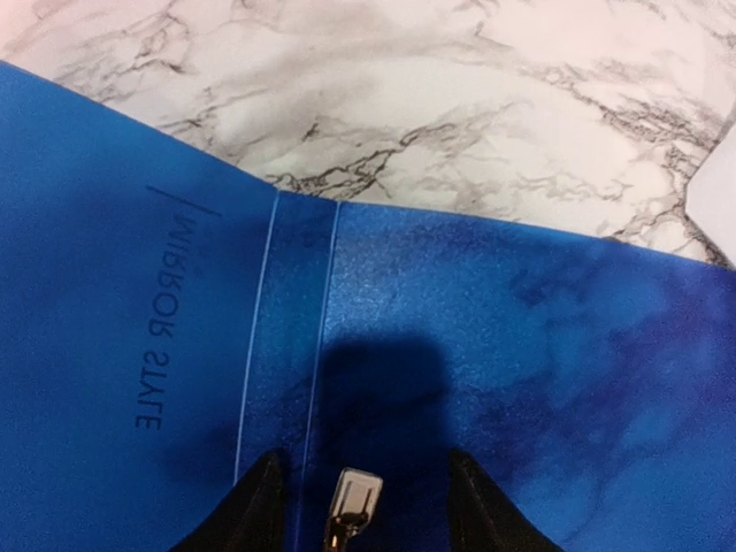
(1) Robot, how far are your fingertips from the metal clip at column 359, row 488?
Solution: 0.8 centimetres
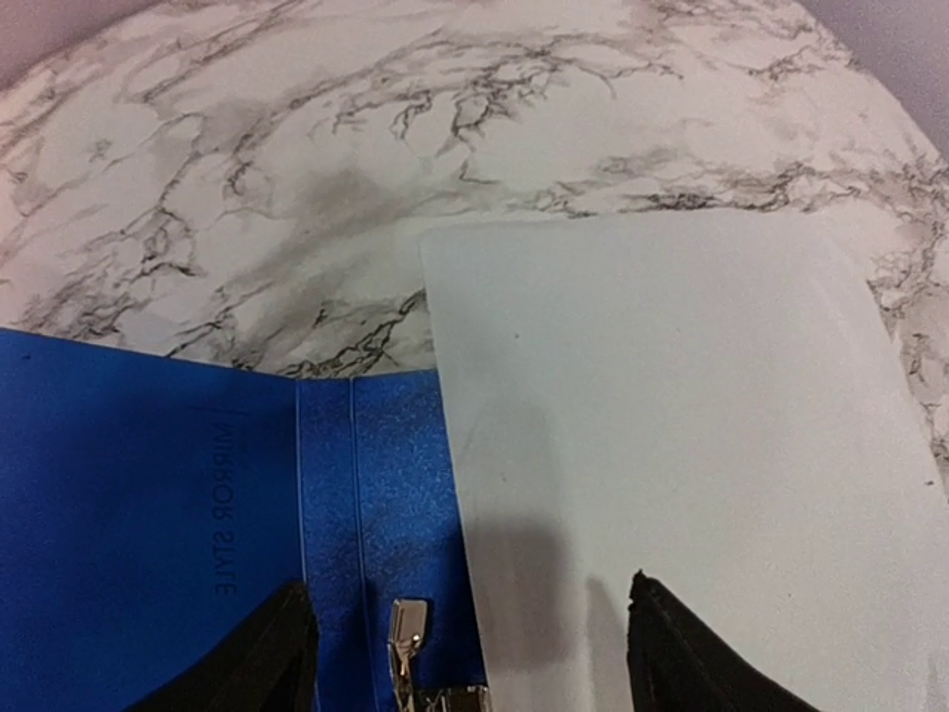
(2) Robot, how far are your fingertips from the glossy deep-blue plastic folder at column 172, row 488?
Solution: 9.5 centimetres
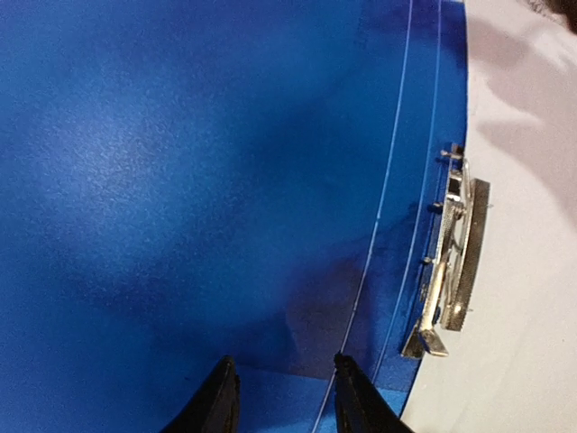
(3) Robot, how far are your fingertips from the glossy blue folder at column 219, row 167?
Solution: 9.2 centimetres
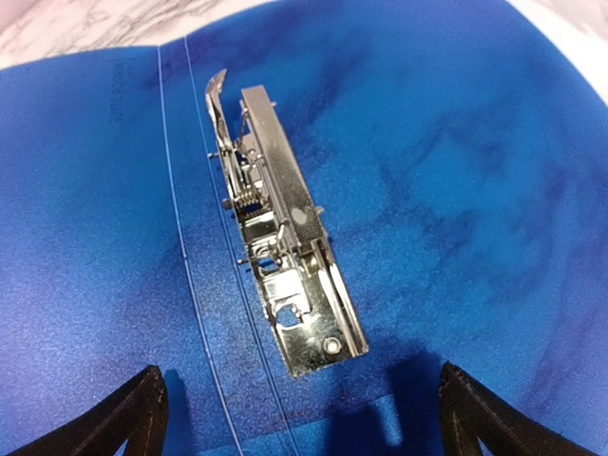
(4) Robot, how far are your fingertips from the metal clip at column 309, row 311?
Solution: 2.8 centimetres
